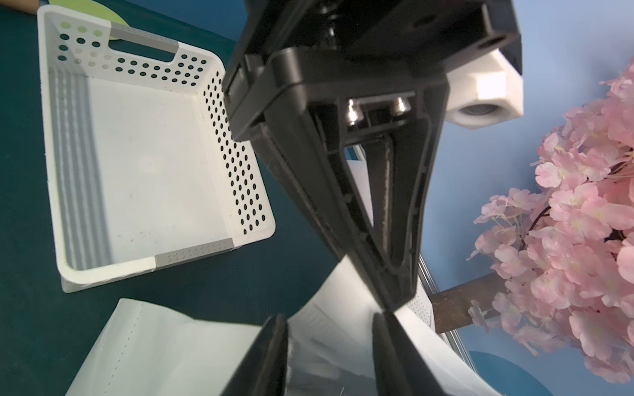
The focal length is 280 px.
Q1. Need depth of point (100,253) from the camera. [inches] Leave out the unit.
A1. 12.5

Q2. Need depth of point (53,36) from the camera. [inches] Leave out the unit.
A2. 12.8

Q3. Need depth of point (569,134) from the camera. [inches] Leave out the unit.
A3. 12.2

